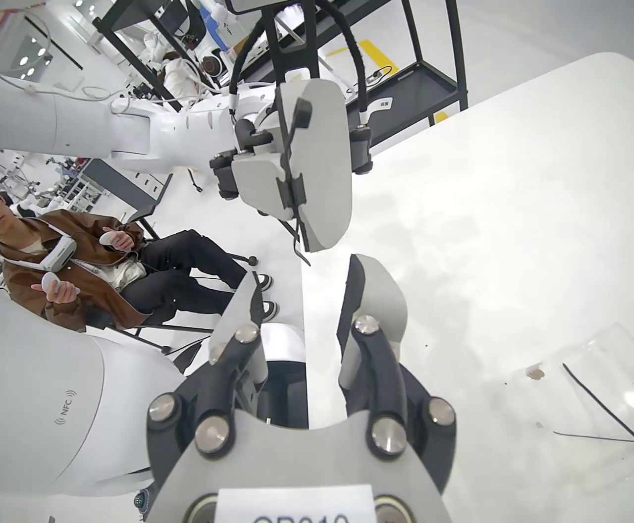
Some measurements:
Which is farther away in this picture, point (x=464, y=390) or the table at (x=495, y=174)?
I think the table at (x=495, y=174).
Quick check: how far is the table at (x=495, y=174) from point (x=451, y=436)?
It's about 377 millimeters.
Tell me the distance from the camera to point (x=76, y=408).
284 millimeters from the camera.
Of point (x=451, y=436) and point (x=441, y=49), which sits deeper in the scene?
Point (x=441, y=49) sits farther back.
What's the depth of point (x=51, y=229) in this frame?
Somewhere near 927 millimeters.
Compute the depth of point (x=515, y=151) in camera coordinates.
309 millimeters or so.
From this vantage point, how far off is point (x=491, y=133)?
The depth is 340 millimeters.
